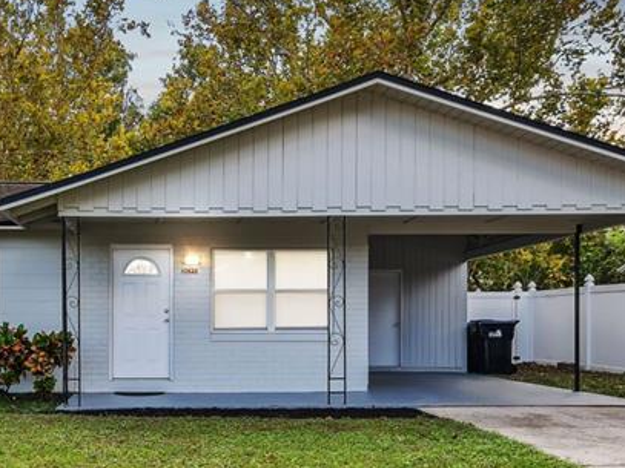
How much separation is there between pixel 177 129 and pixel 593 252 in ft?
46.8

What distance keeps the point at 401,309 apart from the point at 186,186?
822 cm

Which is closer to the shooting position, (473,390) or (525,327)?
(473,390)

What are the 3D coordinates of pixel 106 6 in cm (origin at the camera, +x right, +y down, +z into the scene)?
(-654, -706, 2306)

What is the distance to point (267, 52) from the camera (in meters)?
21.4

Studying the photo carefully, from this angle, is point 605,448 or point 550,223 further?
point 550,223

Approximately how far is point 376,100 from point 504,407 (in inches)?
184

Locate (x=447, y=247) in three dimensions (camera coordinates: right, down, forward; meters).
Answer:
(2.78, 0.39, 16.76)

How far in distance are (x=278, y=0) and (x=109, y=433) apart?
1630 cm

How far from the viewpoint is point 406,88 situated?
34.9 ft

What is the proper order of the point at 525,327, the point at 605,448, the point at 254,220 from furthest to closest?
the point at 525,327
the point at 254,220
the point at 605,448

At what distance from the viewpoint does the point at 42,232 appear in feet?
38.9

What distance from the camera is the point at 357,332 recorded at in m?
11.9

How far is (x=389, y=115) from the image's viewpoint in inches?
426

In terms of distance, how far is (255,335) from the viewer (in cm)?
1161

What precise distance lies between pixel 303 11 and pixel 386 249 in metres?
8.08

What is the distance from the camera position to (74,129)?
21.9 m

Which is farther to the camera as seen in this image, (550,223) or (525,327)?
(525,327)

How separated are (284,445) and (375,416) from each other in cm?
260

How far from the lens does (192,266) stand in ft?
37.7

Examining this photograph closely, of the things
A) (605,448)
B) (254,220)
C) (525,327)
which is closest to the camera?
(605,448)

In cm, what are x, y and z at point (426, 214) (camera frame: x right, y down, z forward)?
(148, -22, 1070)

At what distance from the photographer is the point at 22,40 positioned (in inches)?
866
